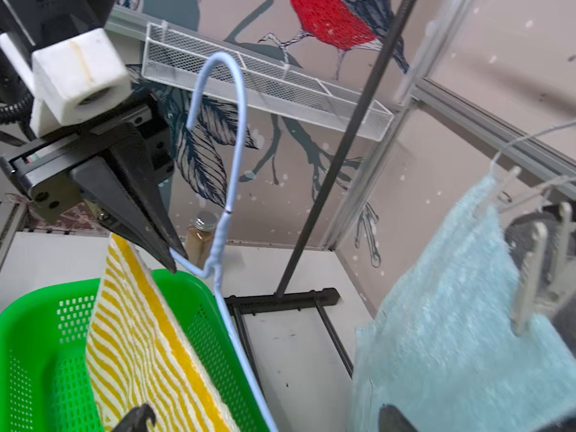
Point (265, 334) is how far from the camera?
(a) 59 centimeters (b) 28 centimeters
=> a
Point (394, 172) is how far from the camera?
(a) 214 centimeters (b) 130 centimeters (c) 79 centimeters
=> c
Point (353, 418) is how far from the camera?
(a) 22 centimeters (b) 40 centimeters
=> b
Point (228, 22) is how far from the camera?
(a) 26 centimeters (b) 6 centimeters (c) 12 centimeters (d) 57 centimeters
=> d
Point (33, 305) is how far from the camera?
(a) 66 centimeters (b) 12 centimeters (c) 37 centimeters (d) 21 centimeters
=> c
